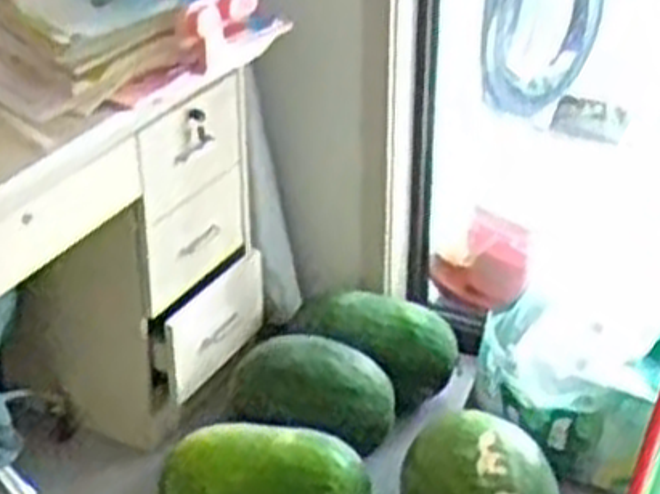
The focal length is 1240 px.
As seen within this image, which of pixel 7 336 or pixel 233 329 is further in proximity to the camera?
pixel 233 329

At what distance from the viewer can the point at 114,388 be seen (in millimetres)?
2216

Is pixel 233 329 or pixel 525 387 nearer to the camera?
pixel 525 387

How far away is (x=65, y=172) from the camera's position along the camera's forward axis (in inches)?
71.81

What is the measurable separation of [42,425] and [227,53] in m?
0.757

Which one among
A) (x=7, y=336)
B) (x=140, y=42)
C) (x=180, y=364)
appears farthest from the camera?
(x=180, y=364)

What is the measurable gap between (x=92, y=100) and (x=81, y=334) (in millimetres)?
470

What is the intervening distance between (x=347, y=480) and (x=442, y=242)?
3.446ft

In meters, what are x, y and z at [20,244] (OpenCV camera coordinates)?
(-0.455, -0.004, 1.851)

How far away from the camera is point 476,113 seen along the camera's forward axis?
2910 millimetres

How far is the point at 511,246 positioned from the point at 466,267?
0.127 metres

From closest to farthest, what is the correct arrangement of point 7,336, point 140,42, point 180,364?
point 140,42, point 7,336, point 180,364

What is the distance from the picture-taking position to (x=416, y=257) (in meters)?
2.608

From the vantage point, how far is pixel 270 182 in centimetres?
246.8

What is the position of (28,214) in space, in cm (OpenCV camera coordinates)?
(-43.4, -4.8, 181.4)

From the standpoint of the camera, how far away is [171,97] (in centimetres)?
197.9

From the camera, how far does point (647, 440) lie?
2.152m

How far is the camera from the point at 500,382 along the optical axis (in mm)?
2199

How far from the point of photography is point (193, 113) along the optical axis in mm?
2105

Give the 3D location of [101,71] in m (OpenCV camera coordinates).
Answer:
(-0.336, -0.260, 1.851)

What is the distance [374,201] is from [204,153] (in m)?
0.445

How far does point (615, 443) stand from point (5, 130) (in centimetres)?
115.1

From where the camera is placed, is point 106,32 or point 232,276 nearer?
point 106,32
